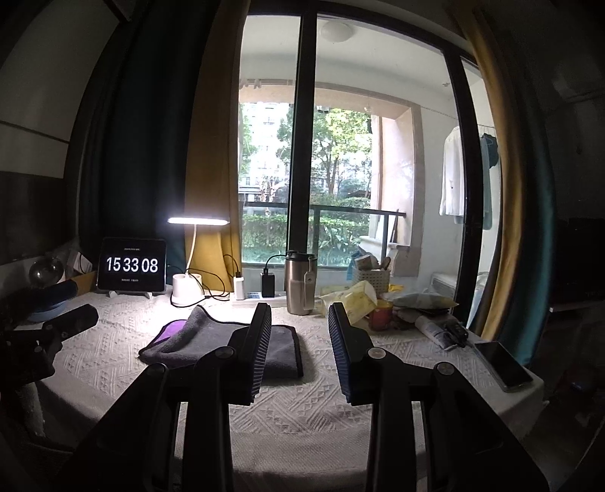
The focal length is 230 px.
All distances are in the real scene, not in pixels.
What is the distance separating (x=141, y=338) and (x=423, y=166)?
2.625m

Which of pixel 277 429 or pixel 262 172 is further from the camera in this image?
pixel 262 172

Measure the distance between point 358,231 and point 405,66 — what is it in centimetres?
203.5

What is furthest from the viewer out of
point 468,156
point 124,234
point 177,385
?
point 468,156

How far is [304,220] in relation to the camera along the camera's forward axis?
0.821 meters

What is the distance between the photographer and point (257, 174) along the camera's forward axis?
65.59 inches

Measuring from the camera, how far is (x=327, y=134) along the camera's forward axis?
237.8 centimetres

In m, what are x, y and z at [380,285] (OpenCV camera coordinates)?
(0.234, 0.109, 0.647)

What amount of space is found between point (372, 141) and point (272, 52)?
1487mm

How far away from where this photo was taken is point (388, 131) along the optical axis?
7.621ft

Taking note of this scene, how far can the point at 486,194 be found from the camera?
1318mm

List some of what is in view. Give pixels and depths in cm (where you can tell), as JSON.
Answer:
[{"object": "phone", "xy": [503, 365]}, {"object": "steel tumbler", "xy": [301, 282], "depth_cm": 59.9}, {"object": "tablet clock", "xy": [131, 265], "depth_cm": 61.4}, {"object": "towel", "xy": [212, 341], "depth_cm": 42.2}, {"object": "lit desk lamp", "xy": [197, 223]}]

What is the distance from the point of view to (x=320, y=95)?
2.046 meters

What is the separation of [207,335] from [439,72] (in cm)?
301.4

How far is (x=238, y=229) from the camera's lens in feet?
2.290

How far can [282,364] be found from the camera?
1.131 ft

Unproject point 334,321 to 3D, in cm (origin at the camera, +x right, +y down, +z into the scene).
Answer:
(1.7, 3.6, 10.9)

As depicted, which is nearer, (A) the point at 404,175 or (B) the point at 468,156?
(B) the point at 468,156
